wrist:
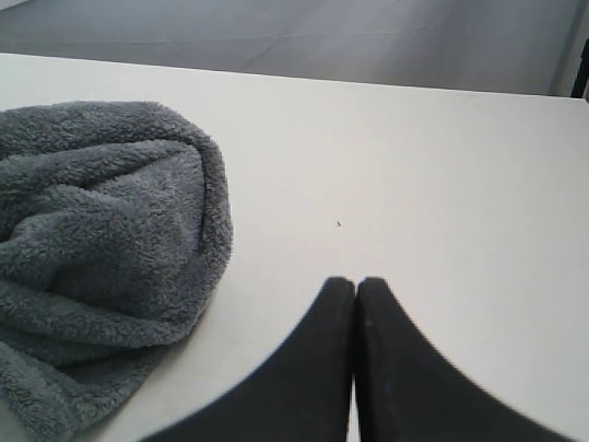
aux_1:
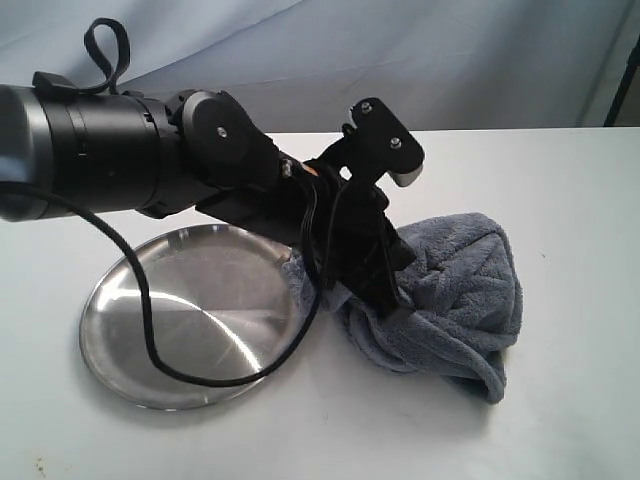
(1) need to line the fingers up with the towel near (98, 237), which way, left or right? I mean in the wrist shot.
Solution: Left
